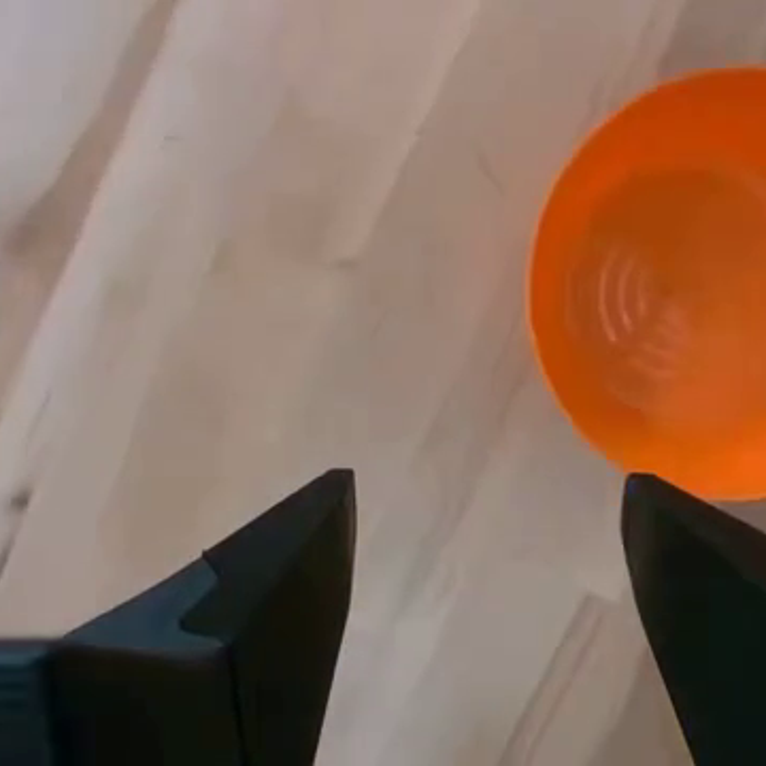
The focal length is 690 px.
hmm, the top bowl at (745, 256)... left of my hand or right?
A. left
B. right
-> B. right
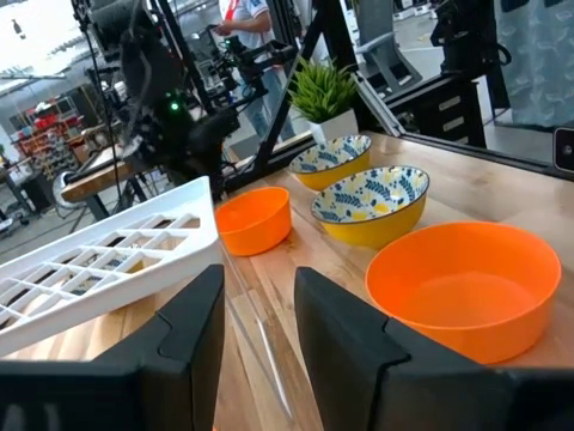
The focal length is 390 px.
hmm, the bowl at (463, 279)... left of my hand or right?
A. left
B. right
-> B. right
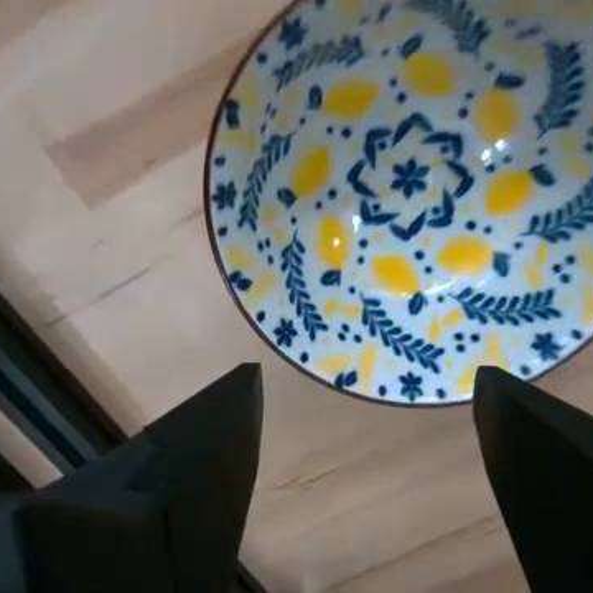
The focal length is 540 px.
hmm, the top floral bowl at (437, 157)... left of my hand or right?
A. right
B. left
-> A. right
